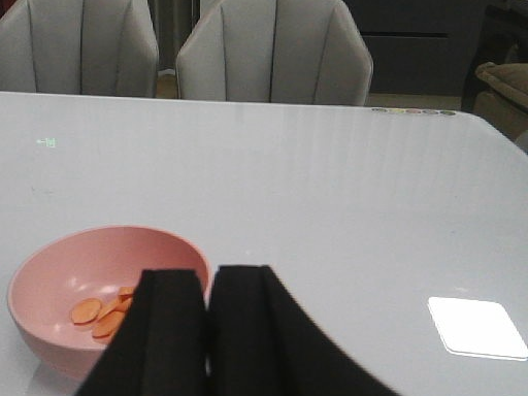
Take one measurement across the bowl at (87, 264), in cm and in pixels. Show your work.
True size: about 13.2 cm
Edges: (23, 339), (174, 234)
Apparent size = sqrt((174 - 23)^2 + (339 - 234)^2) = 184 px
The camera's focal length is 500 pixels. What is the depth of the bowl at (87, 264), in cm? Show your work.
Distance from the camera = focal length * true size / apparent size = 500 * 13.2 / 184 = 35.9 cm
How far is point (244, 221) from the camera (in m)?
0.52
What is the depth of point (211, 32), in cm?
120.5
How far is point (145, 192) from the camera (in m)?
0.58
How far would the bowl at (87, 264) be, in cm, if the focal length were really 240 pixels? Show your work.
Distance from the camera = focal length * true size / apparent size = 240 * 13.2 / 184 = 17.2 cm
